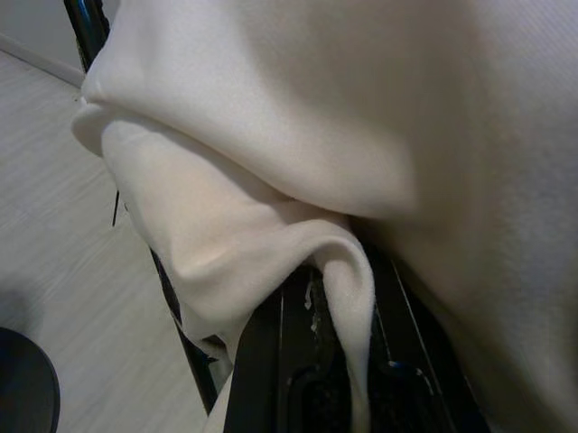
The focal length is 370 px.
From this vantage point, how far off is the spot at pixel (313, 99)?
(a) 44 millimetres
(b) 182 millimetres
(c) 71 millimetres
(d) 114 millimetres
(c)
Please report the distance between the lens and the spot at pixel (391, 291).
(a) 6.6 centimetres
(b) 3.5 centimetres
(a)
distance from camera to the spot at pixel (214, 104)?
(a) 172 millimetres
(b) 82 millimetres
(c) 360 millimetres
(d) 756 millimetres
(b)
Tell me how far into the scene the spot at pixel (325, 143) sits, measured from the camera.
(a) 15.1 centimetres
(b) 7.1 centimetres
(b)
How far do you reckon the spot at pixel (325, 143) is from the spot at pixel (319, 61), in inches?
0.6 inches
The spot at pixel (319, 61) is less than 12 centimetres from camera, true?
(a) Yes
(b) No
(a)
